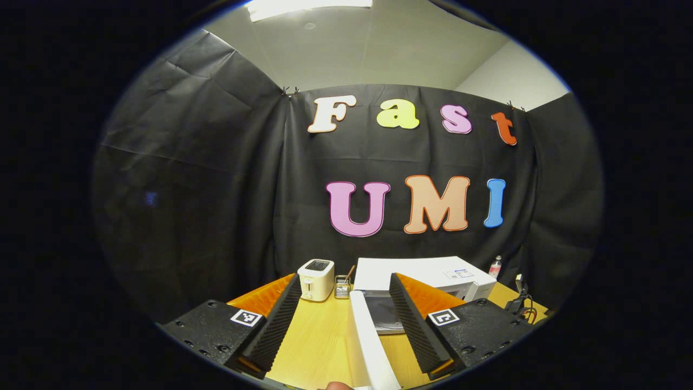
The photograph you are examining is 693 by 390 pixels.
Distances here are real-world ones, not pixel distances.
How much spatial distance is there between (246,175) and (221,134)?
0.818ft

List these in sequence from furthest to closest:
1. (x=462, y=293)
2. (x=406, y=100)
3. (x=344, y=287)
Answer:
(x=406, y=100) → (x=344, y=287) → (x=462, y=293)

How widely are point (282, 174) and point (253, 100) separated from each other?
0.50 m

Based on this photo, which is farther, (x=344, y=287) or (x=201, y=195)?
(x=344, y=287)

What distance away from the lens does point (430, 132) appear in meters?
0.78

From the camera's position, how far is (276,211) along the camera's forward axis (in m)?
0.88

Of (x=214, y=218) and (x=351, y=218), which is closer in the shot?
(x=214, y=218)

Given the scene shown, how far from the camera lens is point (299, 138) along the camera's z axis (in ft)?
3.00

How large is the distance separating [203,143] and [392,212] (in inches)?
34.89

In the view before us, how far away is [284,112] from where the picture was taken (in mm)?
927

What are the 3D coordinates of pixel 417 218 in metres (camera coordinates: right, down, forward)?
(0.338, 0.106, 0.764)

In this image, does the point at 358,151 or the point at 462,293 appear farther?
the point at 358,151

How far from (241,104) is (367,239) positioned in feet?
3.19

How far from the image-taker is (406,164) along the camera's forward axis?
0.80 m

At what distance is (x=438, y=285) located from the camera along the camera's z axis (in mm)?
348

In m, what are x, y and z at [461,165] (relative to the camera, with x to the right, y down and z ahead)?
(0.596, -0.195, 0.736)

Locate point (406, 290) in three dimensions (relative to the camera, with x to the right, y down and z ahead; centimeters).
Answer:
(4.6, 7.9, 10.9)

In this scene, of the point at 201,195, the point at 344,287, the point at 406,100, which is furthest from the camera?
the point at 406,100

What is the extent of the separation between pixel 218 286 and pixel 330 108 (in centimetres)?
118.0

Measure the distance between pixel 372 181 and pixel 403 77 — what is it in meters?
1.17

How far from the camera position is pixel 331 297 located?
637mm

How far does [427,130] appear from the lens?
787 mm

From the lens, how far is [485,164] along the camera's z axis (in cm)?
70.2
